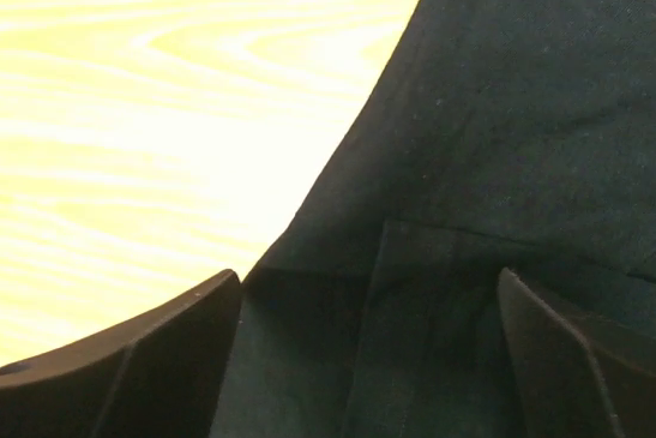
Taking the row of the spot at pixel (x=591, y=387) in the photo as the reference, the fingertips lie above it.
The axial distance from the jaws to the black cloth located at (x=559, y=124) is 3 centimeters.
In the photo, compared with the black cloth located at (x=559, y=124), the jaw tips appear lower.
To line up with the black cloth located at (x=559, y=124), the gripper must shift right.
